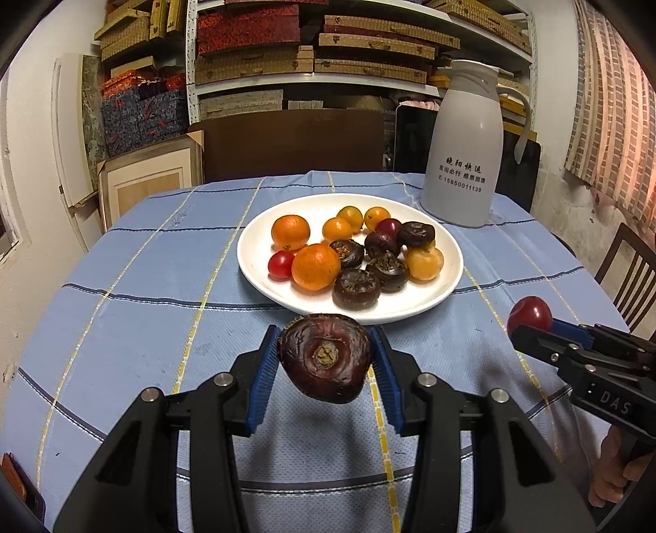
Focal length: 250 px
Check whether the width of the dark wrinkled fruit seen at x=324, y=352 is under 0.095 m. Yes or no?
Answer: Yes.
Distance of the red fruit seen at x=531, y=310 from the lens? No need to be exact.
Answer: About 0.13 m.
